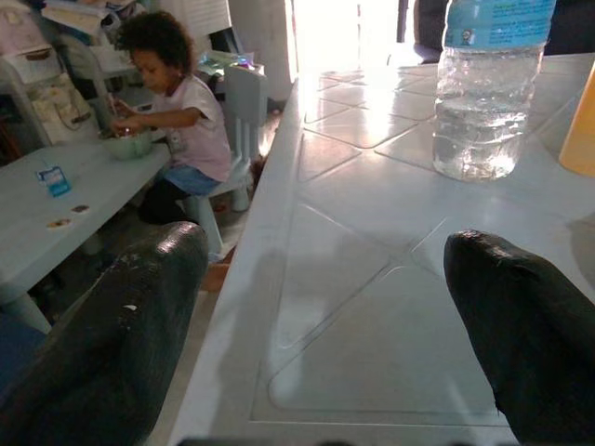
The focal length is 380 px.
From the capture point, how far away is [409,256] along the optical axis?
0.683 feet

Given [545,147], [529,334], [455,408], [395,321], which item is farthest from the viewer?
[545,147]

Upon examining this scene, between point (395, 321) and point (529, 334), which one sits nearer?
point (529, 334)

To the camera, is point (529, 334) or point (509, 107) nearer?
point (529, 334)

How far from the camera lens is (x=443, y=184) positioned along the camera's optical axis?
281 millimetres

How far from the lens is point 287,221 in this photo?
25.0 cm

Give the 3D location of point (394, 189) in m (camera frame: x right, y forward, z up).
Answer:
(0.070, 0.280, 0.024)

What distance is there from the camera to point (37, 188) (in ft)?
3.09

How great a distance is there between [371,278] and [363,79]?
19.29 inches

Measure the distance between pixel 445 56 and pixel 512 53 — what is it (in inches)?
1.63

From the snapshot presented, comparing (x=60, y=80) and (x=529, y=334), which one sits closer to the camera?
(x=529, y=334)

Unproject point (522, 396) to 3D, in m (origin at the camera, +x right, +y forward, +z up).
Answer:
(0.041, 0.068, -0.032)

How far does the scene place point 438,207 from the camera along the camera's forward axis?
0.830 ft

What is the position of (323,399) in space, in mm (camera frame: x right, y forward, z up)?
(9, 139, -66)

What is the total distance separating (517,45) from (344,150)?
6.31 inches

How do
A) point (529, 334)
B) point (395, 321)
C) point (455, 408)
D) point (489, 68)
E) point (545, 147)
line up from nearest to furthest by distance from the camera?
1. point (529, 334)
2. point (455, 408)
3. point (395, 321)
4. point (489, 68)
5. point (545, 147)

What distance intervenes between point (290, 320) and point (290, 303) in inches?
0.44

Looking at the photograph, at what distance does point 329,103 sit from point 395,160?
0.20 metres

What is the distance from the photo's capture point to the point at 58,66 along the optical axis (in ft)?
4.14

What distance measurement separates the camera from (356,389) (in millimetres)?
141

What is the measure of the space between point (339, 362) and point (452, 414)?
1.74 inches

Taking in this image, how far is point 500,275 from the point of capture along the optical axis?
0.246 ft

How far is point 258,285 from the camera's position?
19.5cm
